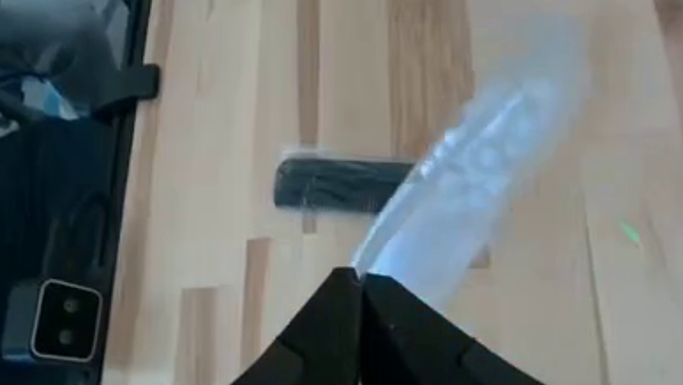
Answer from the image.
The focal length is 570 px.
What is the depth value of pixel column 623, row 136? Estimated at 27.2 cm.
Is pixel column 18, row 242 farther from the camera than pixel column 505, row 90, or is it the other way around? The farther one is pixel column 18, row 242.
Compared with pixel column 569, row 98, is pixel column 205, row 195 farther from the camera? yes
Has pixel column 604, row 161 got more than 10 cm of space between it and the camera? yes
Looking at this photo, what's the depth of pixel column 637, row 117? It's 27.2 cm away.
